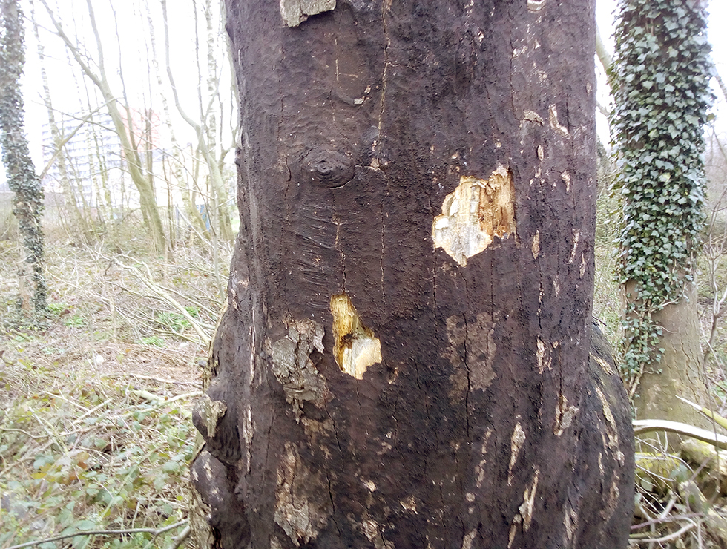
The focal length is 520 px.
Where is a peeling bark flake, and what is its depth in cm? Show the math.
Position in the image: (299, 363)
Edge pixels: (297, 320), (300, 420)
Size in the image = sqrt((300 - 297)**2 + (420 - 320)**2) = 100 px
Actual size ~ 13.0 cm
Depth = focal length * actual size / size in the image = 520 * 13.0 / 100 = 67.6 cm
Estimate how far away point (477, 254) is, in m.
0.631
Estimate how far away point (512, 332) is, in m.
0.651
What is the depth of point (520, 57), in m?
0.621
